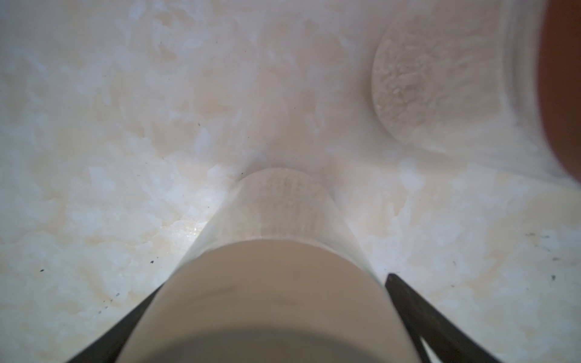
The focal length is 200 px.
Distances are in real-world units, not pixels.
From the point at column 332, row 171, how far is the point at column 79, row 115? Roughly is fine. 7 inches
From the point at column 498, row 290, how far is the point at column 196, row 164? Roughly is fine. 10 inches
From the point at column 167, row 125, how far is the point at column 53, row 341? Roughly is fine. 9 inches
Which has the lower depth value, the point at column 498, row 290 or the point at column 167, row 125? The point at column 167, row 125
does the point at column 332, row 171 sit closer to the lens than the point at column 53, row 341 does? Yep
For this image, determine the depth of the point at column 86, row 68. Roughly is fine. 5 inches
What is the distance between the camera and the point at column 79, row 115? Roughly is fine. 5 inches
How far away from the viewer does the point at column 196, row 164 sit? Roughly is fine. 6 inches
